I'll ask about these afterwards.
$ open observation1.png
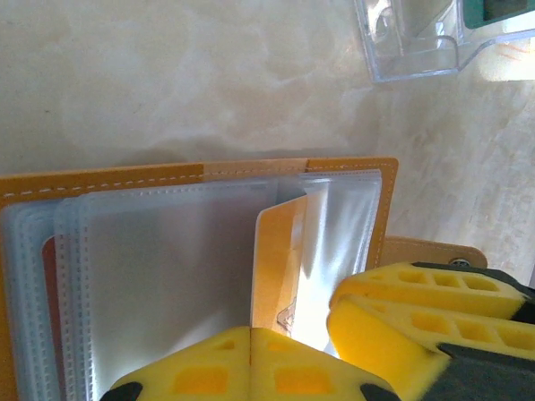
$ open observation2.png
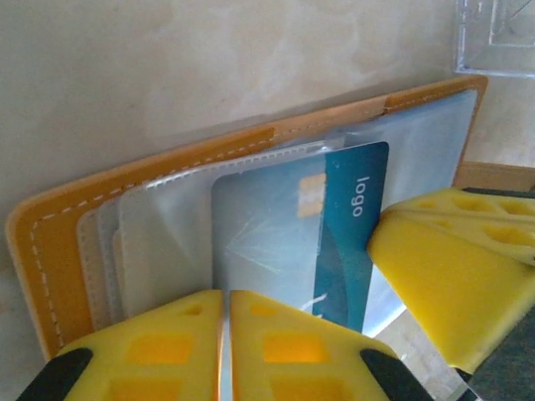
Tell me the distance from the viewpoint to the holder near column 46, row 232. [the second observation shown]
6.5cm
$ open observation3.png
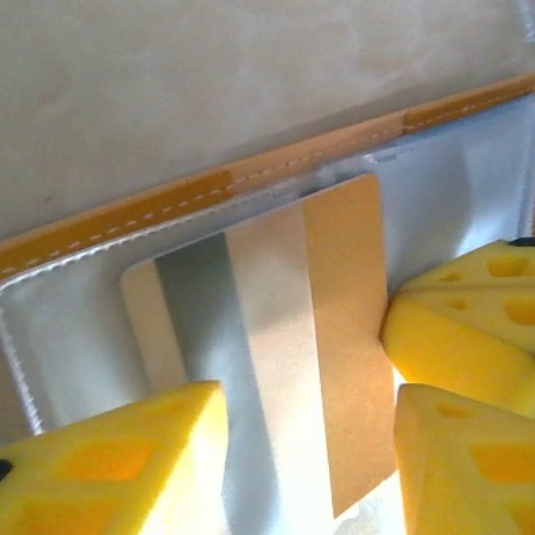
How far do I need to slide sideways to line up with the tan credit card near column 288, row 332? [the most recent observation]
0.4cm to the left
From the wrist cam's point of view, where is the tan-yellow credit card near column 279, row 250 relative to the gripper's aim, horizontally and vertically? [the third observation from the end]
0.9cm to the right and 1.2cm up
